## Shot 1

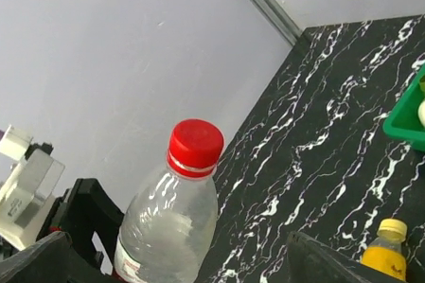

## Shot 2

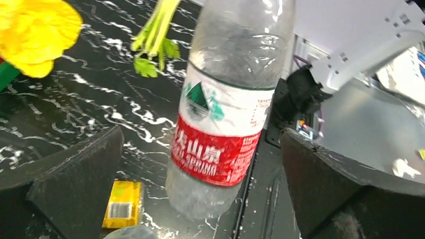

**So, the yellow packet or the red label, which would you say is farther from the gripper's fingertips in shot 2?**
The yellow packet

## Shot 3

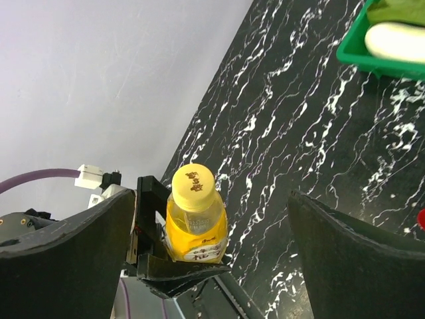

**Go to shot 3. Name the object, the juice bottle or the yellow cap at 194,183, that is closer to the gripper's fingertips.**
The yellow cap

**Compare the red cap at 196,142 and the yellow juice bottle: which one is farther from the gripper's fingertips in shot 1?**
The yellow juice bottle

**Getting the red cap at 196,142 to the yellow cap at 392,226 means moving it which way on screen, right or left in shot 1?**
Right

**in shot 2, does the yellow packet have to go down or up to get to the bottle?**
Up

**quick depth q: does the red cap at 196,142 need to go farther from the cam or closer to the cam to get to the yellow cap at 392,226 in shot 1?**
Farther

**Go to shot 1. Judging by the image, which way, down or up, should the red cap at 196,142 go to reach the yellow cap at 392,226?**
Down

